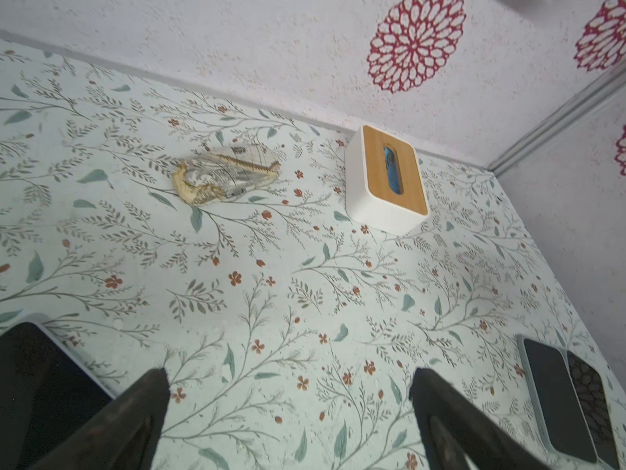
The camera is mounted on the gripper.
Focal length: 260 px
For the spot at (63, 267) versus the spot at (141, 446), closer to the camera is the spot at (141, 446).
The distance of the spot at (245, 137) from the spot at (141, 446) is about 430 millimeters.
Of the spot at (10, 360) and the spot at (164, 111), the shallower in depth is the spot at (10, 360).
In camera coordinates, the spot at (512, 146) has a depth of 777 millimeters.
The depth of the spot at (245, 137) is 442 millimeters.
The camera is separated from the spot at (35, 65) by 337 millimeters.
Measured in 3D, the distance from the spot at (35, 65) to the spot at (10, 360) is 383 millimeters.
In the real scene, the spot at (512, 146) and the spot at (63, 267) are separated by 994 millimeters, point to point.
